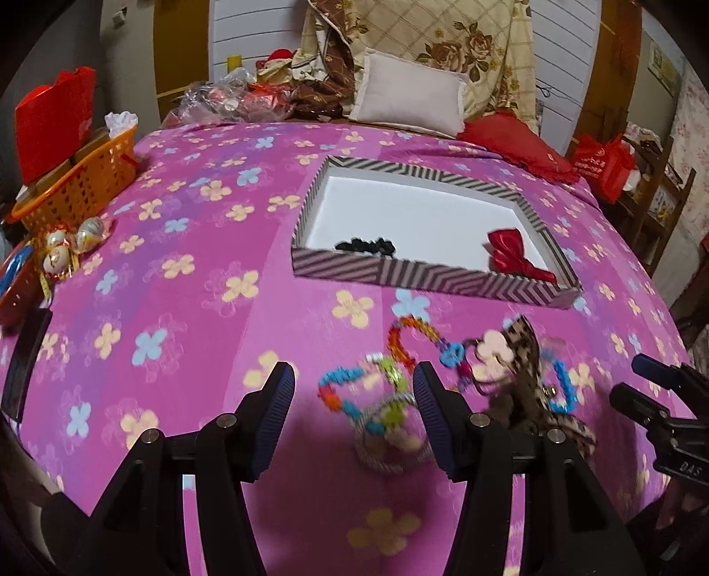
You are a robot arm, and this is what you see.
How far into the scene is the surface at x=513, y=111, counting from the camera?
around 759 mm
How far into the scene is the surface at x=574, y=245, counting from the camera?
around 369 mm
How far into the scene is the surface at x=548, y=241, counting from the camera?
around 307 mm
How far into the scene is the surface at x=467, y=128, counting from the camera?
around 764 mm
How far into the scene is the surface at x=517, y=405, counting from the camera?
around 162 mm
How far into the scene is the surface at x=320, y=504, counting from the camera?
around 134 mm
